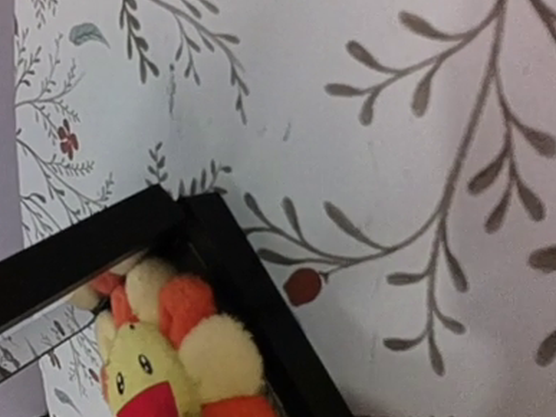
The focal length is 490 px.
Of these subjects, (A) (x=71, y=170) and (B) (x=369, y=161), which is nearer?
(B) (x=369, y=161)

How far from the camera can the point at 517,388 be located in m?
0.074

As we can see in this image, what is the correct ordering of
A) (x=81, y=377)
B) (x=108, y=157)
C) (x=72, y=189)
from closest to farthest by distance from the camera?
(x=108, y=157) → (x=72, y=189) → (x=81, y=377)

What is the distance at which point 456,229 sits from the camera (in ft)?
0.251

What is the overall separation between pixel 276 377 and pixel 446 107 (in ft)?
0.210

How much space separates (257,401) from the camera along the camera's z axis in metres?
0.093

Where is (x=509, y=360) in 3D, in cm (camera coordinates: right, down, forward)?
(3.9, 2.5, 7.4)

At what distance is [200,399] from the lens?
93 millimetres

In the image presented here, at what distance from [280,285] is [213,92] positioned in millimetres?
45

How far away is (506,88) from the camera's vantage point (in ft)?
0.215

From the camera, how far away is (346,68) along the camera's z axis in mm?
83

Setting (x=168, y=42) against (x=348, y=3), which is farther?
(x=168, y=42)

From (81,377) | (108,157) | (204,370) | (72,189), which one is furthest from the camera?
(81,377)

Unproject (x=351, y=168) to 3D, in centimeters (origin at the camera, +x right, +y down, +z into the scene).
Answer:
(1.3, -0.7, 8.8)

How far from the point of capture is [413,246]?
8.3cm

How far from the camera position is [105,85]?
0.134m

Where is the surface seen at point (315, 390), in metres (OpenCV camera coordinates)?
(0.009, 0.038, 0.098)

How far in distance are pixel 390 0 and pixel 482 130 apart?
0.025 metres

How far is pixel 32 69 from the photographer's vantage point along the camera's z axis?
0.166 m

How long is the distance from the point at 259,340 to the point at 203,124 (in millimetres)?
50

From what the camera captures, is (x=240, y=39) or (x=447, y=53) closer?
(x=447, y=53)

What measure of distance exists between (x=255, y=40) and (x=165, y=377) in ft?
0.231

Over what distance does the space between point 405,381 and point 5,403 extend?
337 millimetres
